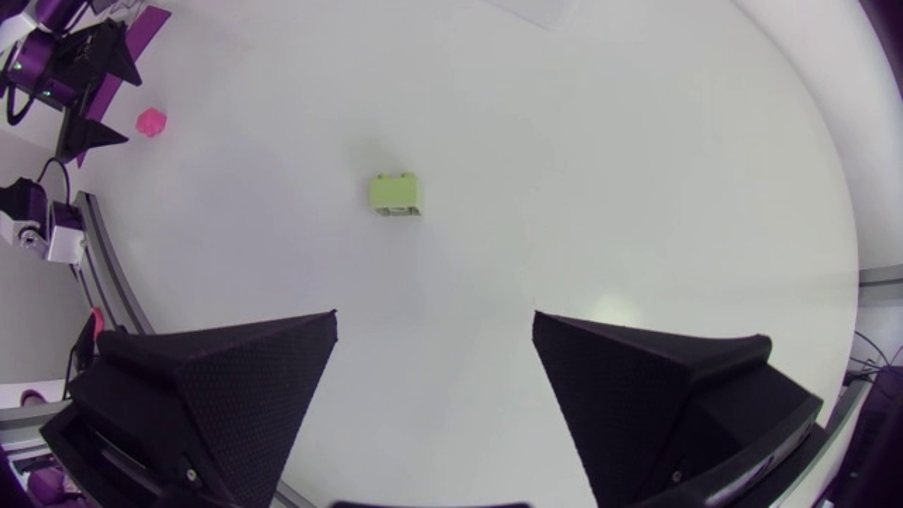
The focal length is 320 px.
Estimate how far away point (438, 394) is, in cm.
21.1
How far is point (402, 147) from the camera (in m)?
0.236
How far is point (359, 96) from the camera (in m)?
0.246
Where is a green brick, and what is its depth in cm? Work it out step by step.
Position in the image: (395, 192)
Edges: (367, 194), (419, 194)
Apparent size = 419 - 367 = 52 px
Physical size: about 3.3 cm
Distance from the camera = focal length * physical size / apparent size = 320 * 3.3 / 52 = 20.3 cm
